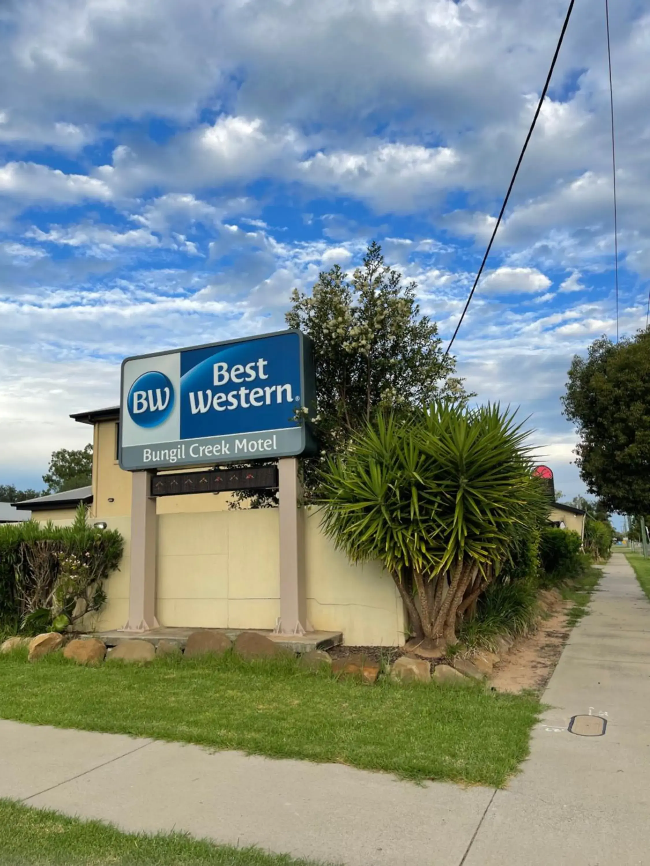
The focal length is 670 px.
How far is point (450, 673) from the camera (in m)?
7.234
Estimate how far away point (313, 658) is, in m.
7.902
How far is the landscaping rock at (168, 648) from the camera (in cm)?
894.5
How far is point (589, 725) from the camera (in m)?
6.008
